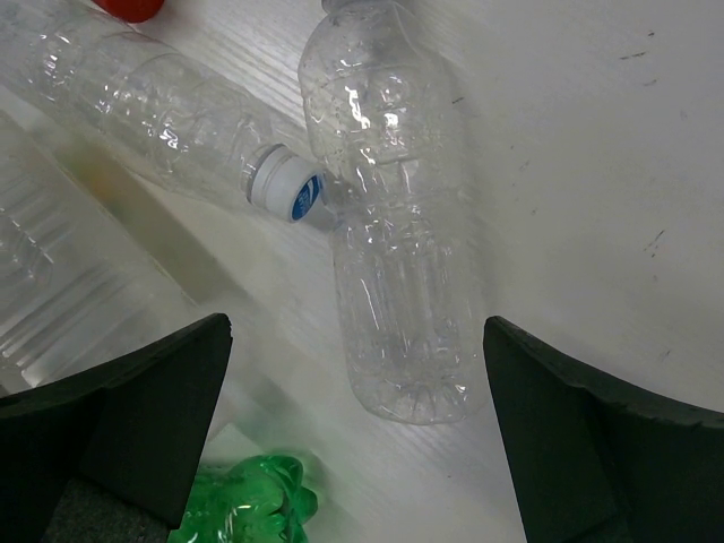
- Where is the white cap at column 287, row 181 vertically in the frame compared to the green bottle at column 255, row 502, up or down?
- Up
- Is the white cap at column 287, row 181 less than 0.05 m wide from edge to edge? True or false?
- True
